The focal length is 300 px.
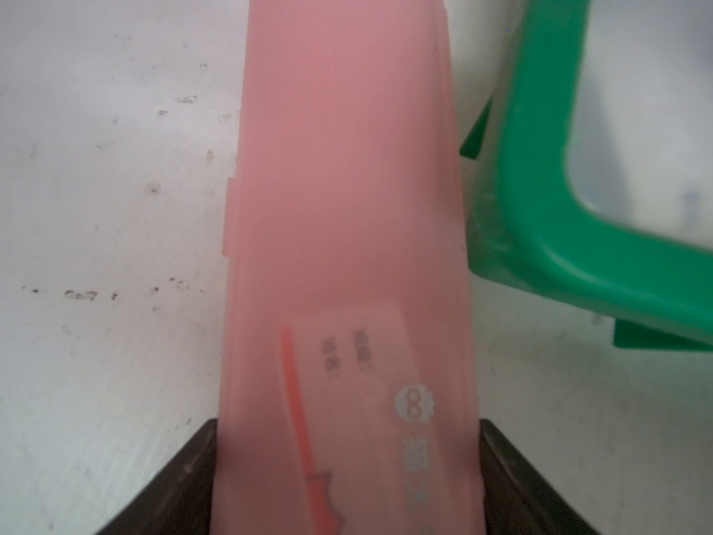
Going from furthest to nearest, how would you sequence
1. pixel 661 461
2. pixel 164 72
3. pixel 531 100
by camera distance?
pixel 164 72 > pixel 661 461 > pixel 531 100

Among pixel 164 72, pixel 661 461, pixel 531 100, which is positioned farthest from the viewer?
pixel 164 72

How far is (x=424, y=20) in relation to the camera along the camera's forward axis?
0.123m

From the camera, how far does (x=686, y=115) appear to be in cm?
7.3

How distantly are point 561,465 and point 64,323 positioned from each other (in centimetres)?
17.4

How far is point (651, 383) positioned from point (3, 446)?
0.216 metres

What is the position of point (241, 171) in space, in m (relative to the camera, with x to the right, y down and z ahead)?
(-0.044, -0.034, 0.114)

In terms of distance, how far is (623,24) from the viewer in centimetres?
7.9

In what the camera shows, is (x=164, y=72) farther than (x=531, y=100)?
Yes

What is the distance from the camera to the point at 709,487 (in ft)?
0.315

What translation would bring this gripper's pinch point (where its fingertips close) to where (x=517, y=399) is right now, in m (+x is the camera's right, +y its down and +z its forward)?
(0.053, -0.009, 0.005)

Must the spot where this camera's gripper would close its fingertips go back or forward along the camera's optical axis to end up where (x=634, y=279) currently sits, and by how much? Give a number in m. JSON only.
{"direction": "back", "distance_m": 0.046}

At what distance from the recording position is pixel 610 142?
0.071 metres

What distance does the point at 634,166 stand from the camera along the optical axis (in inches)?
2.75

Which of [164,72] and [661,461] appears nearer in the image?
[661,461]

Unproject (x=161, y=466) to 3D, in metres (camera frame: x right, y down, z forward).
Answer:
(-0.063, 0.060, 0.097)

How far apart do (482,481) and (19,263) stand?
17.4 cm

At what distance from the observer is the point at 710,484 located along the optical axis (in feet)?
0.315

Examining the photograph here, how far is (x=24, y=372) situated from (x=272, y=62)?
0.138 metres

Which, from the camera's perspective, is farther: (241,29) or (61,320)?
(241,29)

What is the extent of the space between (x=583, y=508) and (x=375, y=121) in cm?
14.0

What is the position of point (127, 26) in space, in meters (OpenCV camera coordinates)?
(-0.098, -0.096, 0.128)

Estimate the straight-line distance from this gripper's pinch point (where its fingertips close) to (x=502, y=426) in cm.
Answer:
4.8

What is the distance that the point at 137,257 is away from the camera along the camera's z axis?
4.31 inches

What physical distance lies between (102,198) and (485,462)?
0.158 meters

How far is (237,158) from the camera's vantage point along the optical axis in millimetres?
115

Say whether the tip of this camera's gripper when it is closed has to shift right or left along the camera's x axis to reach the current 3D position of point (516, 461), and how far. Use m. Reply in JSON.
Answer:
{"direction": "right", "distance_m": 0.041}
